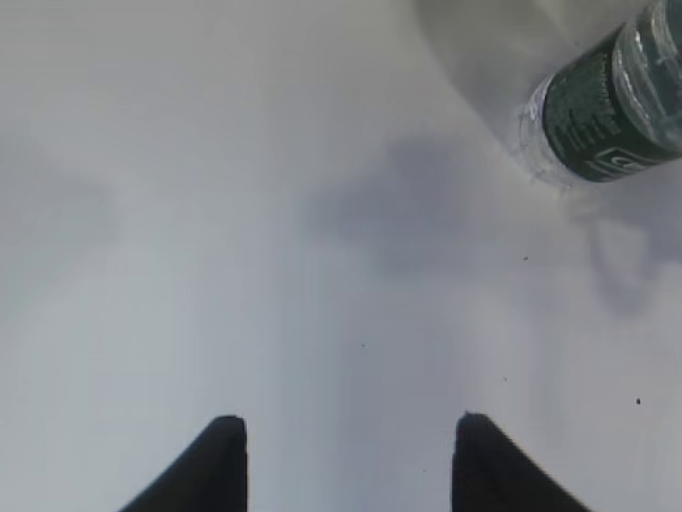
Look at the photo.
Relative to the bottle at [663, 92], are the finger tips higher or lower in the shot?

Lower

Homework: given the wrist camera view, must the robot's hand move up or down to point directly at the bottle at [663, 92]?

Up

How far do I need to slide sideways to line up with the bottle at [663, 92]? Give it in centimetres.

Right: 11.0 cm

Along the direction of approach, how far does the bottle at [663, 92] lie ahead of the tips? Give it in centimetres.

13.7 cm

